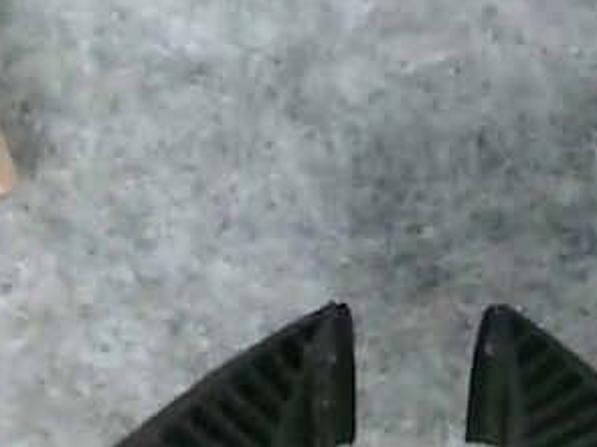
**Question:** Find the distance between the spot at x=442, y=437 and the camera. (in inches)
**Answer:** about 5.6 in

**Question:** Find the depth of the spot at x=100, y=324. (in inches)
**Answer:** about 5.7 in

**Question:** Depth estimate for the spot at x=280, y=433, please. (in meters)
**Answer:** about 0.105 m

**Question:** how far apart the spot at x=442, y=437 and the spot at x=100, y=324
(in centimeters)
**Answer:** about 5.6 cm

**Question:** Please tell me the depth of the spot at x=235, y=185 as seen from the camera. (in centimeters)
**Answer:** about 14.1 cm

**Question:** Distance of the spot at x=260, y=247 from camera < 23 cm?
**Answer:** yep

